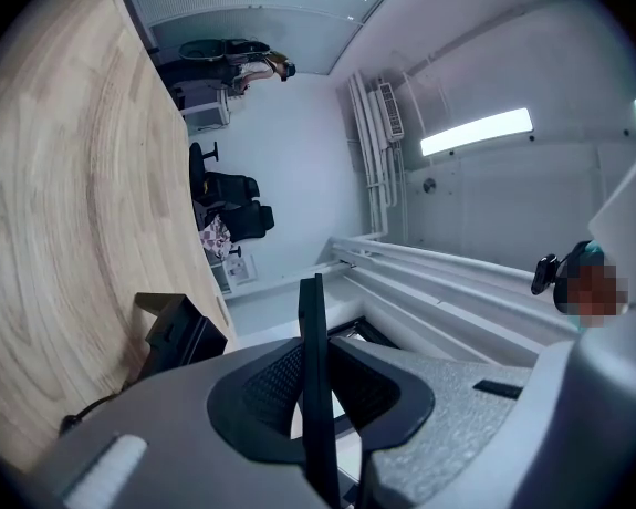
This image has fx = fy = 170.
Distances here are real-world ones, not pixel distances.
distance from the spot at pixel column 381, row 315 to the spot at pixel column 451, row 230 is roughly 1.62 meters
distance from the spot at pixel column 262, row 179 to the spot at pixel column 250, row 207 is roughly 0.48 meters
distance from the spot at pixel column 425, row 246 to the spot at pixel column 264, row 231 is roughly 2.47 meters
